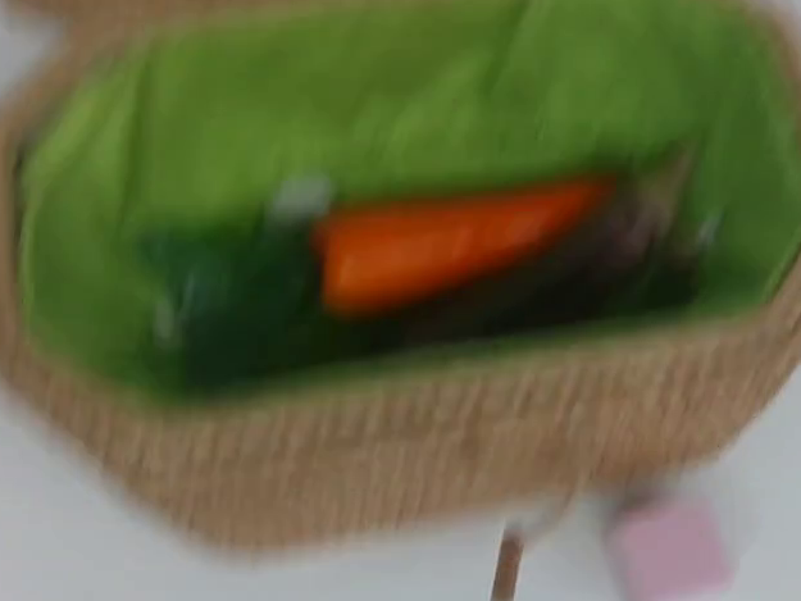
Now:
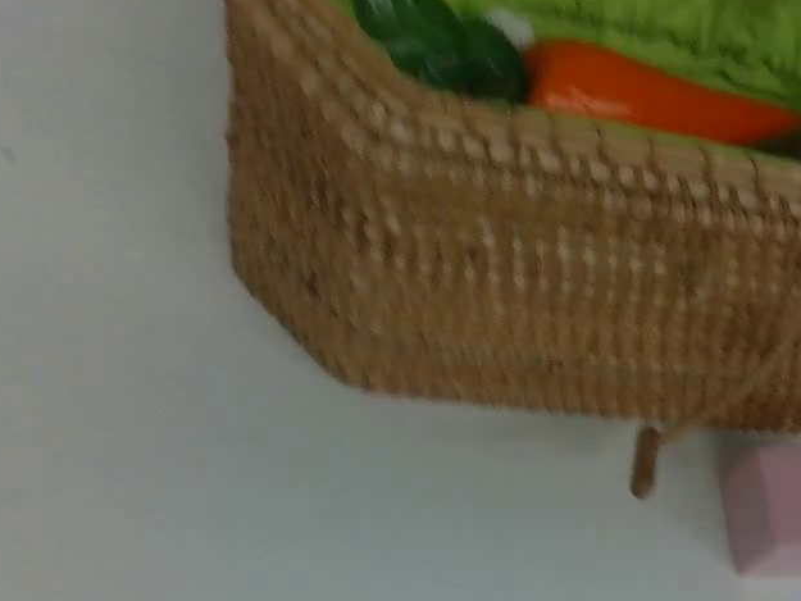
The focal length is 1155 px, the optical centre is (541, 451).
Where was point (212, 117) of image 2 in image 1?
hidden
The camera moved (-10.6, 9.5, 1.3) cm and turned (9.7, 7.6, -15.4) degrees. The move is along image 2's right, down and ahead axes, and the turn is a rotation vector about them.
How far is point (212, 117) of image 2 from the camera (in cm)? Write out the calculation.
Match in image 1: hidden, so can't triangulate
Estimated depth ≈ 42.2 cm
